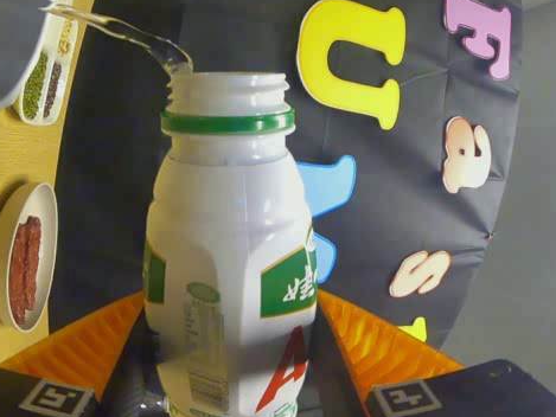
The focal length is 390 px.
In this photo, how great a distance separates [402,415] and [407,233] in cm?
106.3

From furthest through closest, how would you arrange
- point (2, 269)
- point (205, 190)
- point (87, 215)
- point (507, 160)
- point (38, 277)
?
point (507, 160) > point (87, 215) > point (38, 277) > point (2, 269) > point (205, 190)

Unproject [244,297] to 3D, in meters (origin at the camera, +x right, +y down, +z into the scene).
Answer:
(-0.009, 0.029, 0.106)

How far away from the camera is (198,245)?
10.2 cm

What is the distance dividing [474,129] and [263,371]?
48.55 inches

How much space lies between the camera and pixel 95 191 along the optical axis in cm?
73.1

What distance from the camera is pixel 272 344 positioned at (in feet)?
0.383

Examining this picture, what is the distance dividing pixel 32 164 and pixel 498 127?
52.64 inches

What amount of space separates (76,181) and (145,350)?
27.77 inches

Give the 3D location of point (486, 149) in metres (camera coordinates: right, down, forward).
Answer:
(0.703, -0.191, 1.157)

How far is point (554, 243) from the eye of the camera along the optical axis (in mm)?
1424

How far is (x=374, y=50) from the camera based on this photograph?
923mm

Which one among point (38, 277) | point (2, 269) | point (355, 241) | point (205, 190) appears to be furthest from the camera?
point (355, 241)

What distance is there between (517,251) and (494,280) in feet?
0.611

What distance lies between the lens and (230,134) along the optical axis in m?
0.098

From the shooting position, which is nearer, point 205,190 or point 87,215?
point 205,190

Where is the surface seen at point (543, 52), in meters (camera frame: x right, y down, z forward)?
(1.516, -0.877, 1.616)

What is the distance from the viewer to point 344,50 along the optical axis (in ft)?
2.920

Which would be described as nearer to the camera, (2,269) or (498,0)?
(2,269)

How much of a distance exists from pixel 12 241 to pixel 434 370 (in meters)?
0.321

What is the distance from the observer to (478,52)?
108.9 cm

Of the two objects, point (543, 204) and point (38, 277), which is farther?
point (543, 204)

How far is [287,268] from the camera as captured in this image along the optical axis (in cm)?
11.1
